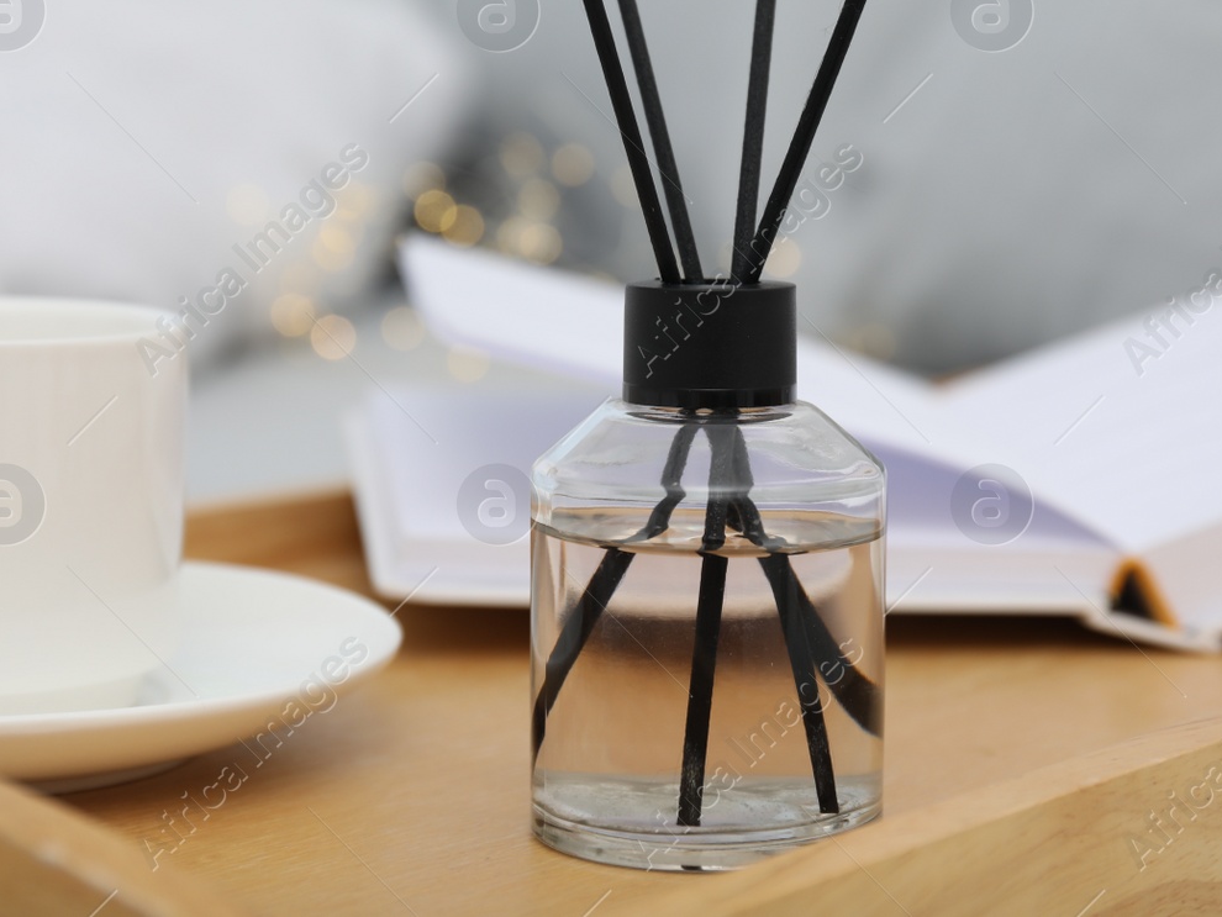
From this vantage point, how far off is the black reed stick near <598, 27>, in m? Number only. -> 0.532
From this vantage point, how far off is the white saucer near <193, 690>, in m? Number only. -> 0.580
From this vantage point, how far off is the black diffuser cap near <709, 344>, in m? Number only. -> 0.523
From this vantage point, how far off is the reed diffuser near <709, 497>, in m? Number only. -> 0.520
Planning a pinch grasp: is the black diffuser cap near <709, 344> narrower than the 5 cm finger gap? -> yes
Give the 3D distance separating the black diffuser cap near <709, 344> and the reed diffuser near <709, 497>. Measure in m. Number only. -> 0.030
